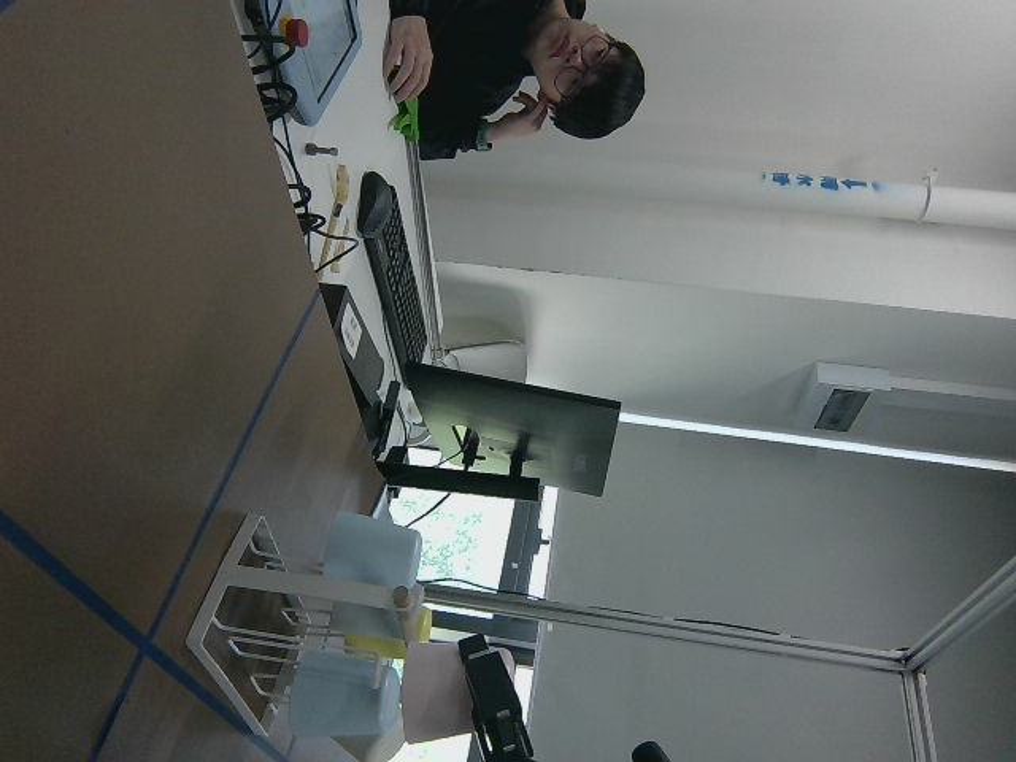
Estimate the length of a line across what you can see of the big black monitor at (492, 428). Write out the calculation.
Real size ≈ 31.1 cm
Opposite edges: (423, 415), (610, 452)
Apparent size = sqrt((610 - 423)^2 + (452 - 415)^2) = 191 px
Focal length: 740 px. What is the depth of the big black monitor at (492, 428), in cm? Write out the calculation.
Depth = focal length * real size / apparent size = 740 * 31.1 / 191 = 120.5 cm
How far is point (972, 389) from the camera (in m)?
2.487
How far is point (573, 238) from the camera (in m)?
2.496
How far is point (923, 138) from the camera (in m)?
2.580
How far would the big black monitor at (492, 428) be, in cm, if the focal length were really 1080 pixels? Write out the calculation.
Depth = focal length * real size / apparent size = 1080 * 31.1 / 191 = 175.9 cm
